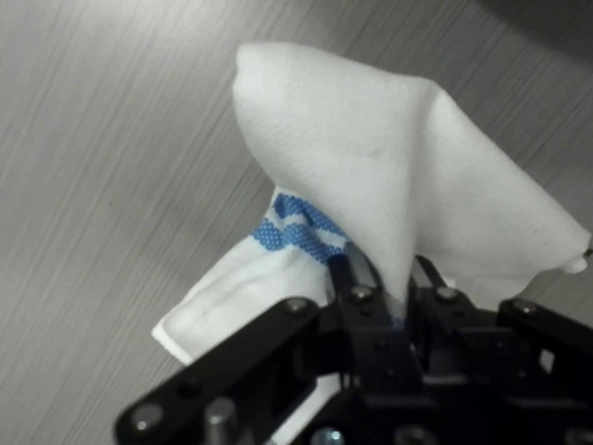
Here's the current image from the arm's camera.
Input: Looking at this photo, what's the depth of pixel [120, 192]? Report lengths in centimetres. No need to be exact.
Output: Estimated at 22 centimetres.
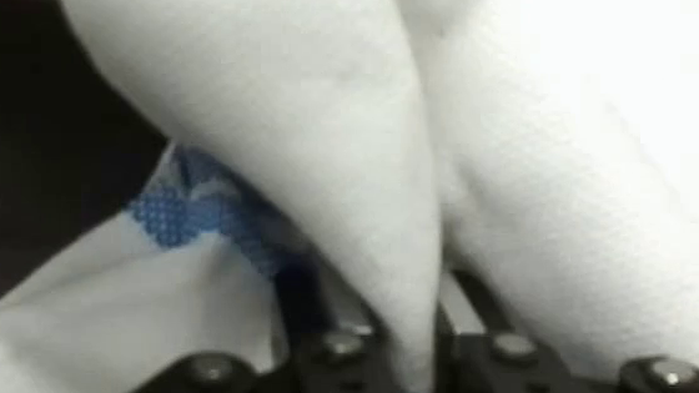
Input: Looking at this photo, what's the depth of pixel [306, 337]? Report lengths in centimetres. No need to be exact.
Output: Estimated at 14 centimetres.
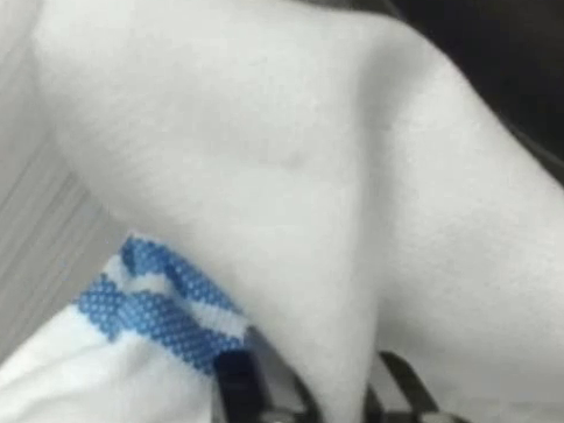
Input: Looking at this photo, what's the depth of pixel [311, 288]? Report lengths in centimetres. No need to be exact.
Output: Estimated at 15 centimetres.
